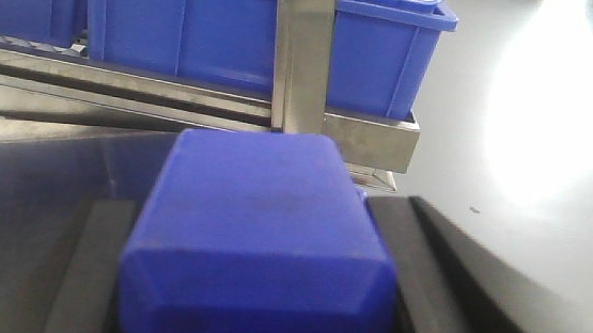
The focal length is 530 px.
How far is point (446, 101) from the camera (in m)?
2.318
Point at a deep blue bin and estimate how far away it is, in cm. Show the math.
Pixel: (256, 262)
Opposite edges: (125, 247), (384, 247)
Span in pixels = 384 - 125 = 259 px
Actual span: about 3.9 cm
Distance from the camera = focal length * actual span / span in pixels = 530 * 3.9 / 259 = 8.0 cm
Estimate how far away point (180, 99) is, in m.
0.671
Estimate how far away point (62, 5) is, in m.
0.720
